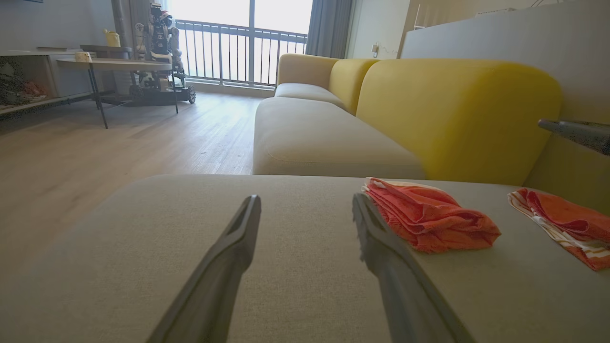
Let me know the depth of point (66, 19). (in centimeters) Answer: About 214.4 centimeters.
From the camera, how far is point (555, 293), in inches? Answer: I'd say 10.9 inches.
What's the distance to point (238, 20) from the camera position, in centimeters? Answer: 355.2 centimeters.
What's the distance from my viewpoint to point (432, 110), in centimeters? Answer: Around 84.1 centimeters.
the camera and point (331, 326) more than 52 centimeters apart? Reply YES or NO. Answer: NO
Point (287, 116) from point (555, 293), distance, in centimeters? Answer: That's roughly 100.9 centimeters.
